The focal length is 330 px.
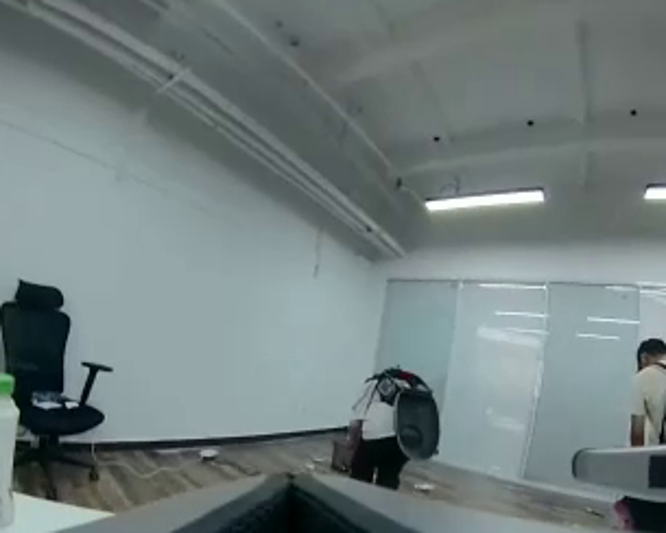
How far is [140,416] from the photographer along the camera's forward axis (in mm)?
2237

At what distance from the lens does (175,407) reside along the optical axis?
8.243 ft

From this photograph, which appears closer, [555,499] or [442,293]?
[555,499]

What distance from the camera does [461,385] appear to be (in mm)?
3997

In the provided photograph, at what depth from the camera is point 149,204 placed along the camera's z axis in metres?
2.443

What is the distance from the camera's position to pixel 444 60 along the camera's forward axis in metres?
2.957

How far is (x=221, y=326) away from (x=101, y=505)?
1.886 meters

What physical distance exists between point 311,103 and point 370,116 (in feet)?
2.770

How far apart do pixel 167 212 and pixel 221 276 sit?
2.576ft

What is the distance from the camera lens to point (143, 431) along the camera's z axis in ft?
7.331

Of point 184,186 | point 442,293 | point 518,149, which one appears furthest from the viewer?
point 442,293

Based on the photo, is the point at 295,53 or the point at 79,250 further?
the point at 295,53

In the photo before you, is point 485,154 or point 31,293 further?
point 485,154

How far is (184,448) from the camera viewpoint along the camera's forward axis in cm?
250.7

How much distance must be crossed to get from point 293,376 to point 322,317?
2.878 feet

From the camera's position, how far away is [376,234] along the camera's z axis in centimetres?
451.1

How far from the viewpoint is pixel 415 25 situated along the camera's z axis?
2608mm

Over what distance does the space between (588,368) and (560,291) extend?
0.986 meters

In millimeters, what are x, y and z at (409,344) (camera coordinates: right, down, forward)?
(1108, 1087, 4599)

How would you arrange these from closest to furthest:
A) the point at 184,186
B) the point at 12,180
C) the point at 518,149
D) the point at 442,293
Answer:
the point at 12,180 → the point at 184,186 → the point at 518,149 → the point at 442,293

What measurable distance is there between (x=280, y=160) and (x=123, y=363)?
2.287m

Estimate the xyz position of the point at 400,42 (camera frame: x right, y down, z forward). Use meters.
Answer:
(0.632, -2.005, 2.743)

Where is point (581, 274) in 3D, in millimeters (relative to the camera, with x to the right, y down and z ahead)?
(3121, 3, 3721)
